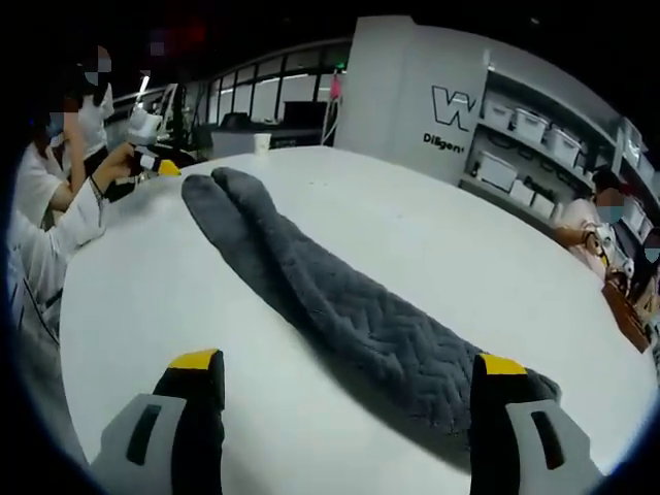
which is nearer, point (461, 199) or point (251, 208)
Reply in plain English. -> Point (251, 208) is closer to the camera.
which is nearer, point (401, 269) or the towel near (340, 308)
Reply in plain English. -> The towel near (340, 308) is closer to the camera.
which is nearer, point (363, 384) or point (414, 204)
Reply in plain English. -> Point (363, 384) is closer to the camera.
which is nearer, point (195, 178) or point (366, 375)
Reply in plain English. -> Point (366, 375) is closer to the camera.
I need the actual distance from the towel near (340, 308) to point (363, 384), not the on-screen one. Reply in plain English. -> 68 mm
